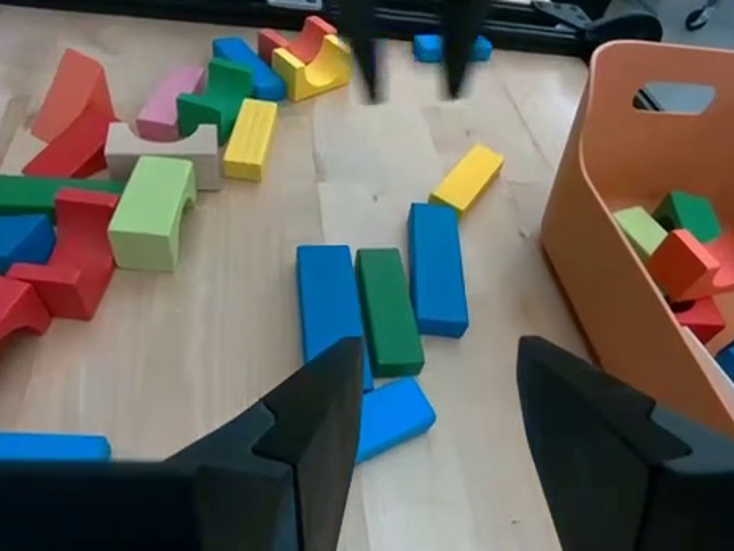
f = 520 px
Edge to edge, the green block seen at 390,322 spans 1.0 inches.
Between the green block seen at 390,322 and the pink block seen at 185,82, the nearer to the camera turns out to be the green block.
